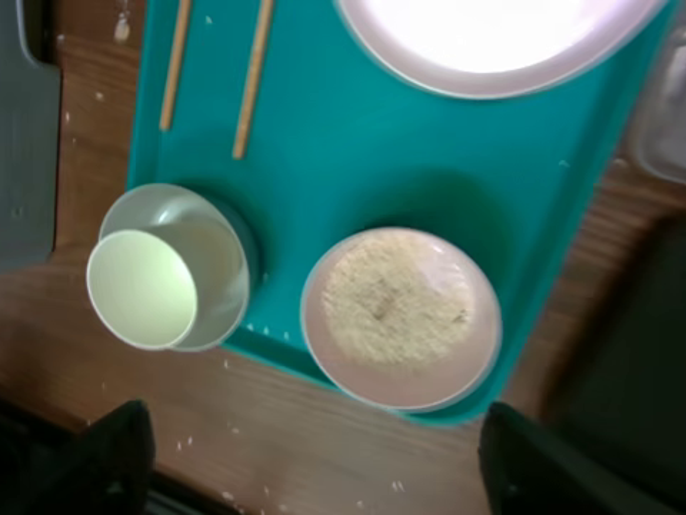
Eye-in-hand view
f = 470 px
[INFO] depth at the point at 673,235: 27.9 cm
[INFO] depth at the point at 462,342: 29.9 cm
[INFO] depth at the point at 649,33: 25.1 cm
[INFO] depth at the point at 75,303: 40.8 cm
